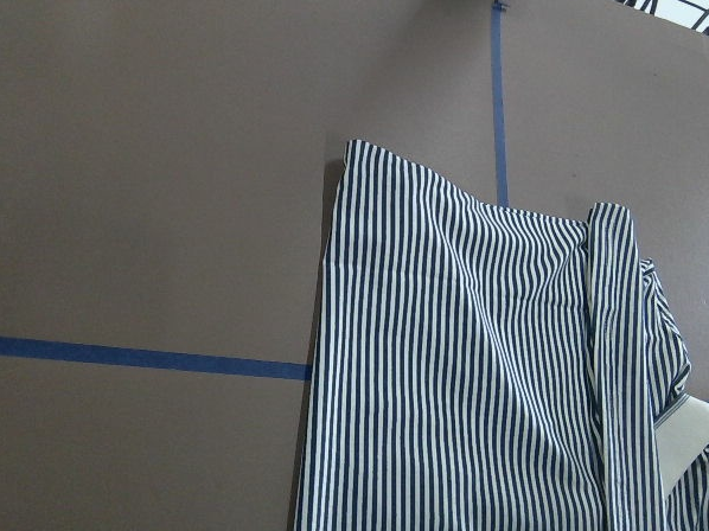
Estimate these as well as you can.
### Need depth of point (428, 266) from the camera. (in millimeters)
It's roughly 390 mm from the lens.

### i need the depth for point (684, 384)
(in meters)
0.444 m or so.

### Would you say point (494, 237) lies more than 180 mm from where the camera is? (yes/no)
yes

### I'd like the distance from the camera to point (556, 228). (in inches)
The camera is 17.6 in from point (556, 228).

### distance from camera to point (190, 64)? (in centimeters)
Maybe 38.1 cm.

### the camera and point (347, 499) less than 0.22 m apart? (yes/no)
no

